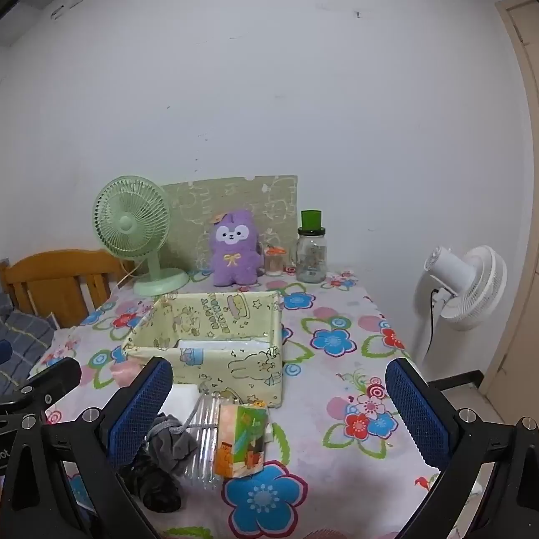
Which way must the white floor fan at (474, 280) move to reach the green desk fan at (130, 212), left or right?
left

Compared with the green desk fan at (130, 212), which side is the purple plush rabbit at (235, 261) on in the image, left or right?
right

If someone slid the yellow cartoon-print storage box at (244, 374) over to the purple plush rabbit at (235, 261), would it travel up or down in the frame?
up

Horizontal direction for moving the yellow cartoon-print storage box at (244, 374) to the green desk fan at (130, 212)? (left/right)
left

Which is it in the photo: is the white floor fan at (474, 280) up or down from the yellow cartoon-print storage box at (244, 374)?
up

